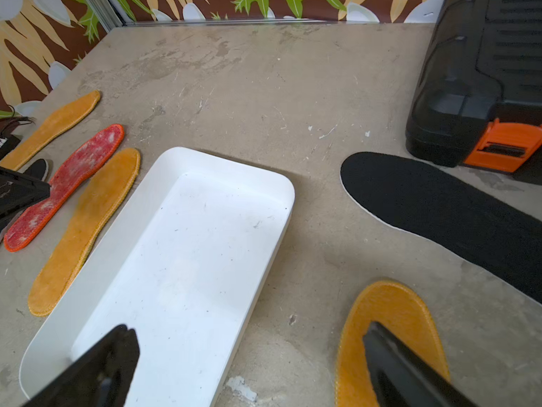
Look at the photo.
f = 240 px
> Seen by the camera, which item is not farther left, the black insole at [404, 190] or the fleecy yellow insole at [109, 186]?
the black insole
> Using a camera frame where z increases straight out from the lens, is the z value of the fuzzy orange insole at [90, 156] larger than that of the black insole at [404, 190]?
yes
> If this shot were displayed unmirrored, unlike a selfie preview, is the fuzzy orange insole at [90, 156] on the left or right of the black insole at [404, 190]?
left
> On which side of the fuzzy orange insole at [90, 156], right or left as the camera sees it, should a brace go so it doesn't tip when the gripper pushes it sideways?
left
> Is the fleecy yellow insole at [109, 186] closest to the left or right edge of the photo?
left
